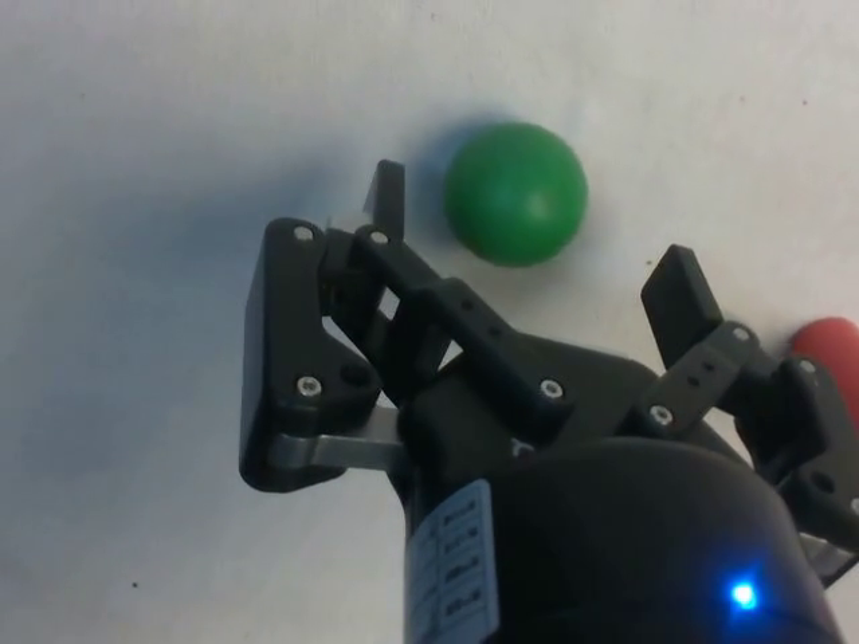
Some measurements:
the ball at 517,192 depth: 23.8 cm
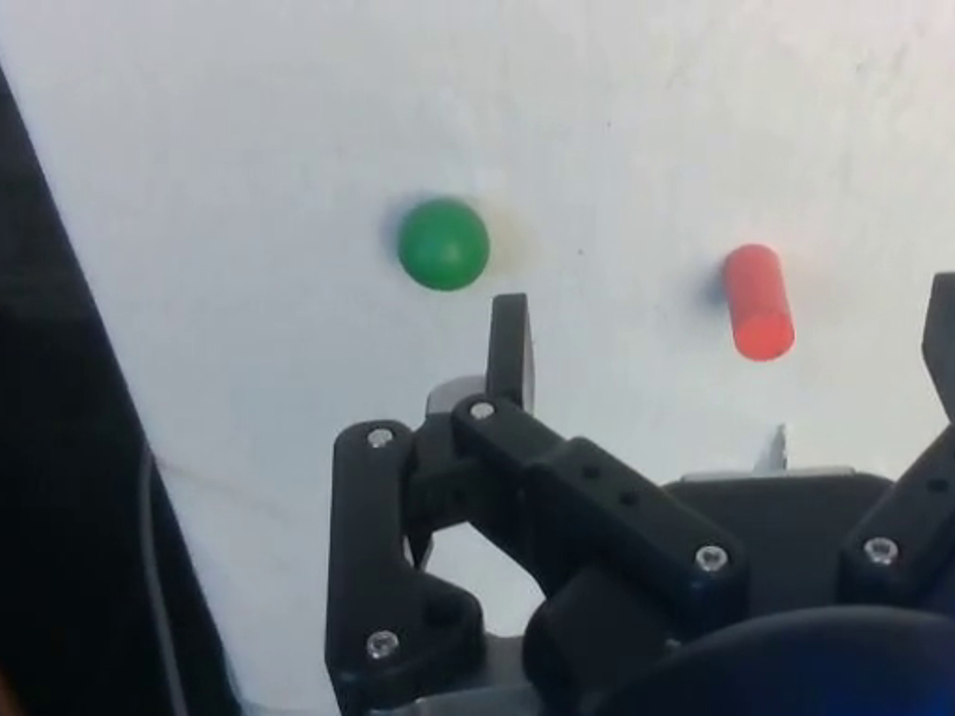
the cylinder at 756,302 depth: 53.9 cm
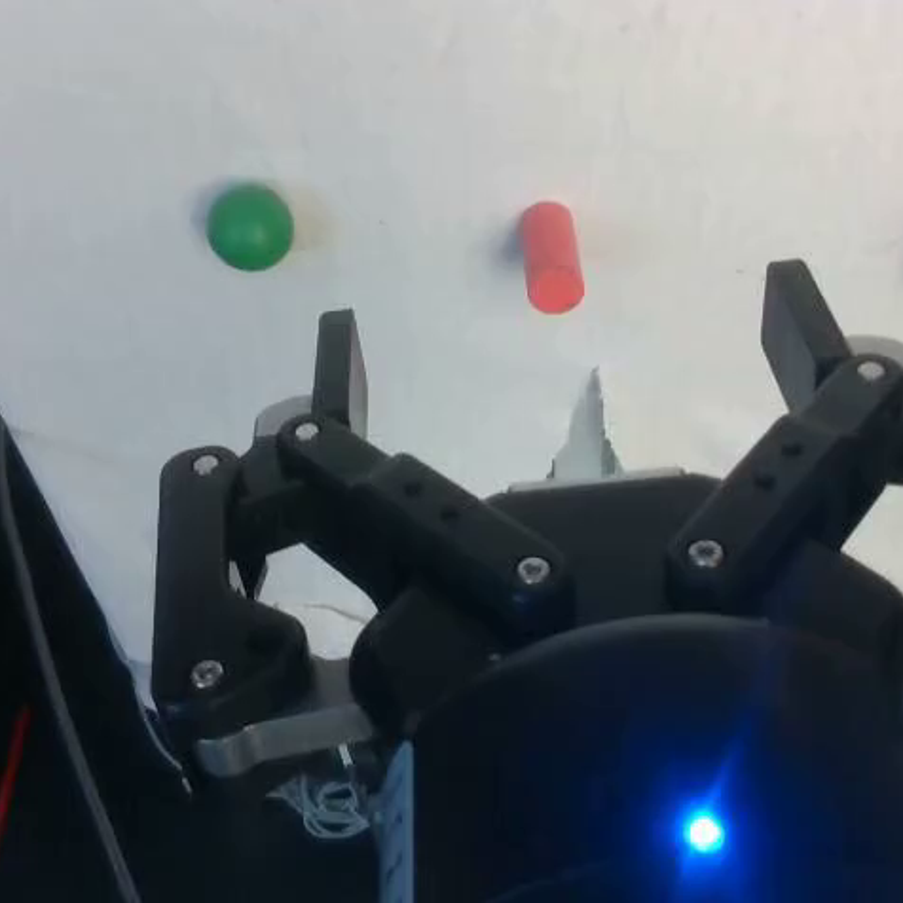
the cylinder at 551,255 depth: 57.8 cm
